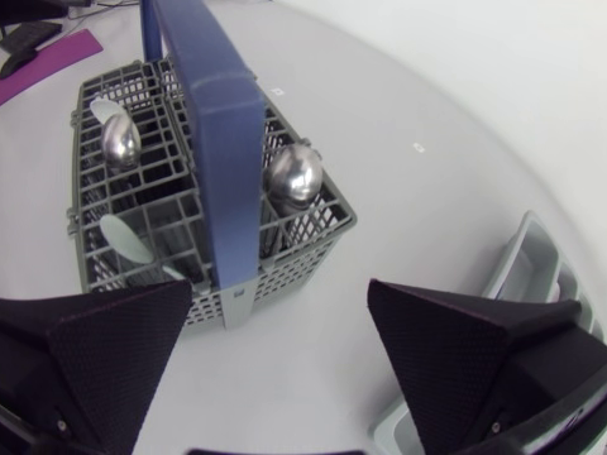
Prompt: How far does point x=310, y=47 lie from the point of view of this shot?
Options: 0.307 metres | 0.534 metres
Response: 0.534 metres

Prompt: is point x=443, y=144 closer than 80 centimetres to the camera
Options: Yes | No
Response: Yes

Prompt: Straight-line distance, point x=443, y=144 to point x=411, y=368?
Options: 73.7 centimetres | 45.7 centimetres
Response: 45.7 centimetres

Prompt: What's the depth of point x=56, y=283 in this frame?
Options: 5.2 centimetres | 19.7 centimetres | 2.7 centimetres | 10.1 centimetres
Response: 19.7 centimetres

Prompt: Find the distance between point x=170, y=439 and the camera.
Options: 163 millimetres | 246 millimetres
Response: 163 millimetres

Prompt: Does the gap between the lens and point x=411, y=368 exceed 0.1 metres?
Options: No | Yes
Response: No

